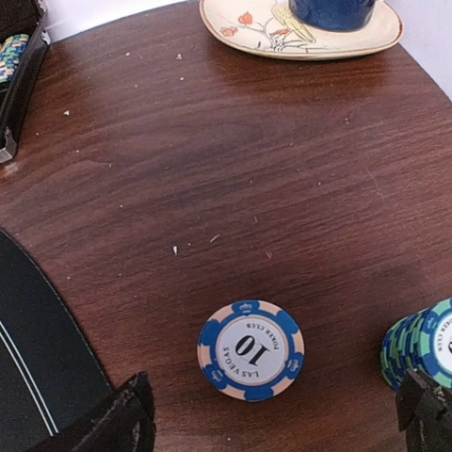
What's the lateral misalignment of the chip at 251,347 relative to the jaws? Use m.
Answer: Looks like 0.010 m to the left.
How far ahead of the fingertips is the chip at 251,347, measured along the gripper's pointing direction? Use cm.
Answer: About 2.4 cm along the axis.
